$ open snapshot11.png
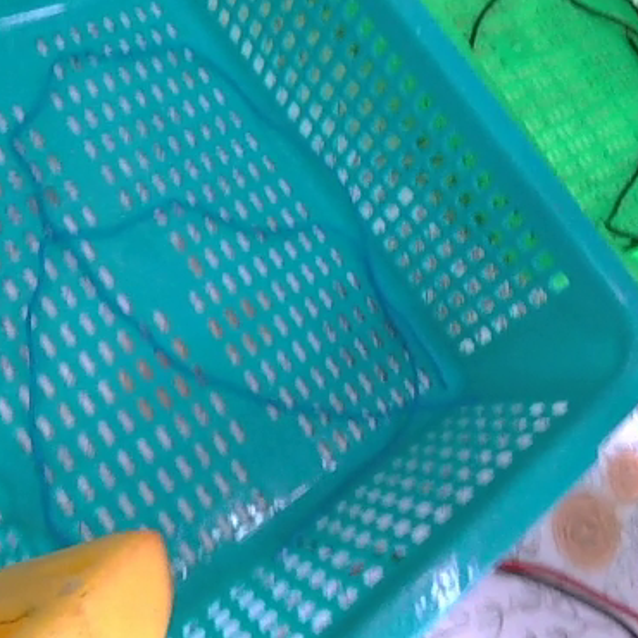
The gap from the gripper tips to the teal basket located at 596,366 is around 7.4 in.
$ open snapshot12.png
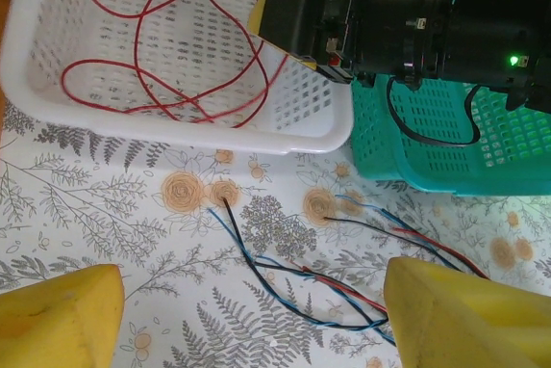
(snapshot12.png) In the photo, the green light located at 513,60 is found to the right of the gripper.
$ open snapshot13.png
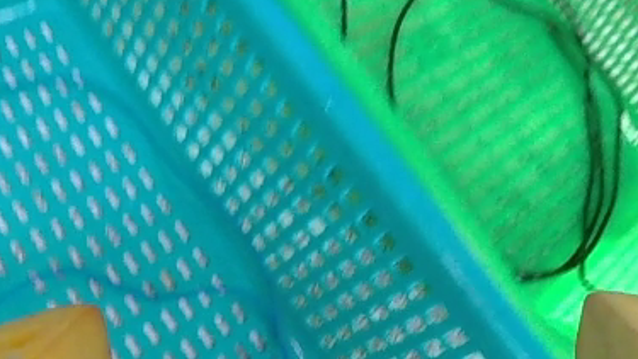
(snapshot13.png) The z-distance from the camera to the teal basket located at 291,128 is 10.3 in.
